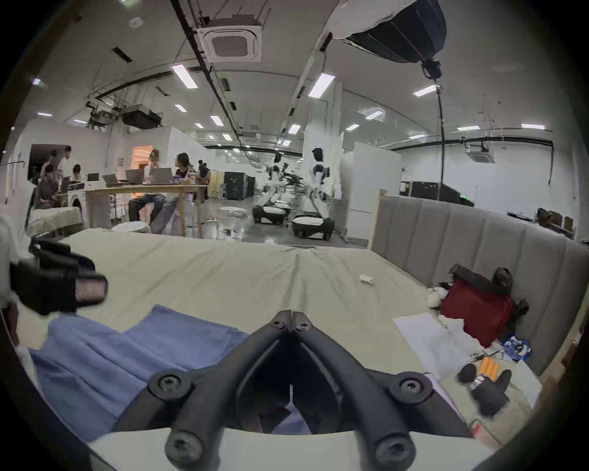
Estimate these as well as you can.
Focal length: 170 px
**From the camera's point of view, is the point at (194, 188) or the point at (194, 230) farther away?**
the point at (194, 230)

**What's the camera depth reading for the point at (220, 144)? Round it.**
7.6 metres

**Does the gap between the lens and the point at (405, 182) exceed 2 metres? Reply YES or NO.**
YES

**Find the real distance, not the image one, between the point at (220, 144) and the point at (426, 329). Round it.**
9.7 metres

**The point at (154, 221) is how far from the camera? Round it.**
2.0 metres

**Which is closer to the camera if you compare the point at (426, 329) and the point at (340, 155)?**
the point at (426, 329)

